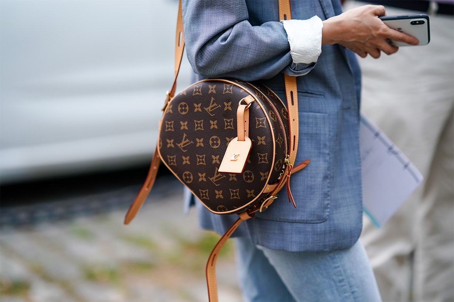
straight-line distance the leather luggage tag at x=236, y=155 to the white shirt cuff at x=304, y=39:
22.8 cm
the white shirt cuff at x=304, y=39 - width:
5.5 cm
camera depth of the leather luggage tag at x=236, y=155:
107.3 cm
